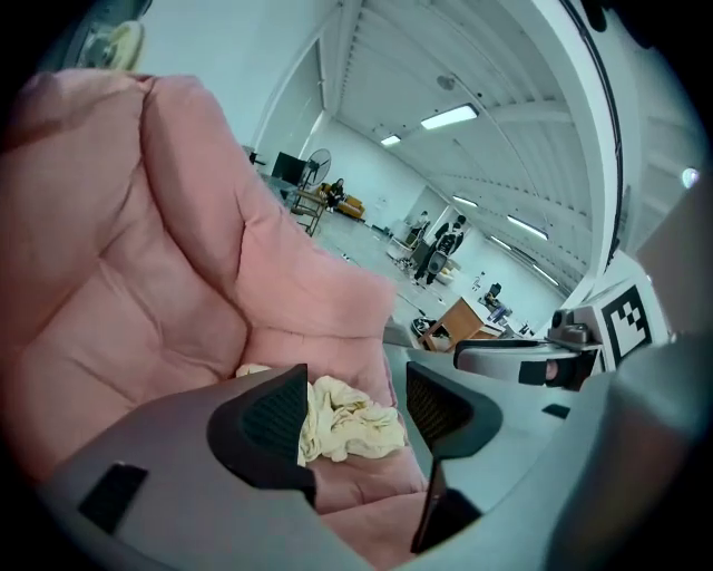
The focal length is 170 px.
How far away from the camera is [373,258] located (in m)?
3.656

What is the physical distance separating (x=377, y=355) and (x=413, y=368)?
423 mm

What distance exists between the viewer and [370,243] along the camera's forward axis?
4462 mm

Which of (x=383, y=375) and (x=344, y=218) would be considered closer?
(x=383, y=375)

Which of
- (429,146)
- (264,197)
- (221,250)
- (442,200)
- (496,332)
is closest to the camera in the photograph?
(221,250)

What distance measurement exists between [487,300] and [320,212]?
6.580 m

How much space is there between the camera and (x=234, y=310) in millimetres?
301

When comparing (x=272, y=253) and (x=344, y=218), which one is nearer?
(x=272, y=253)

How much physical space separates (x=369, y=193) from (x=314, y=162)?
105.81 inches

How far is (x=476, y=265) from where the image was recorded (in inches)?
214.52

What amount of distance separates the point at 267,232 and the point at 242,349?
0.818 feet

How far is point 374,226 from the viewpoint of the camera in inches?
229.76

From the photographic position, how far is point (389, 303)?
0.494m

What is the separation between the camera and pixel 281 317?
35.2cm

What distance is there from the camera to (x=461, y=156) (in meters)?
2.879

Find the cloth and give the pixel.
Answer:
[351,425]

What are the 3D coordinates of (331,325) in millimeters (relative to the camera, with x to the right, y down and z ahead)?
(-62, 104, 407)

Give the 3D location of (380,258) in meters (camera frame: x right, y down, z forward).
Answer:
(0.569, -0.588, 3.899)
